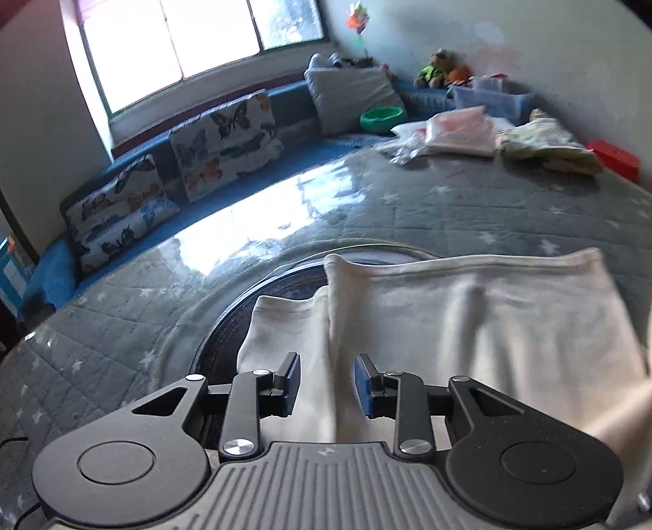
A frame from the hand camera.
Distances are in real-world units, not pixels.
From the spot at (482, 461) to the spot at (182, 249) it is 42.8 cm.
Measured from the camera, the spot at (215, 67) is 184.6 cm away.
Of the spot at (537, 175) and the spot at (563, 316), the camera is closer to the spot at (563, 316).
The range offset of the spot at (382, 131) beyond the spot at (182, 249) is 107.0 cm.
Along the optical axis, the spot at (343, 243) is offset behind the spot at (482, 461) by 27.1 cm.
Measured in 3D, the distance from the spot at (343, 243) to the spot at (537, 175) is 32.7 cm.
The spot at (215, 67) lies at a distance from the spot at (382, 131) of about 156.3 cm.
